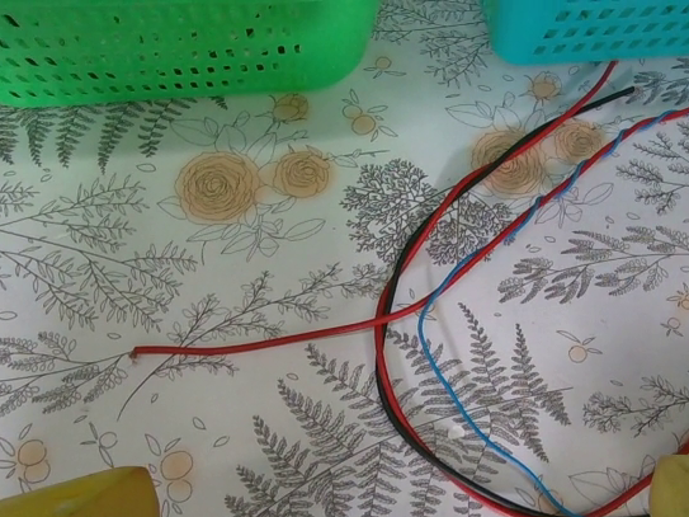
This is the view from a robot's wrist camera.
### Do we move right or left to line up with the green plastic basket near (74, 51)?
left

### Tell me how far the end effector's fingertips are from the teal basket near (531, 31).
9.1 in

### How much higher or lower than the tool line is the green plastic basket near (74, 51), as seen by the wrist camera?
up 3.1 in

### Teleop check — nudging the hand 10 in forward, would it still be short of the green plastic basket near (74, 51)?
no

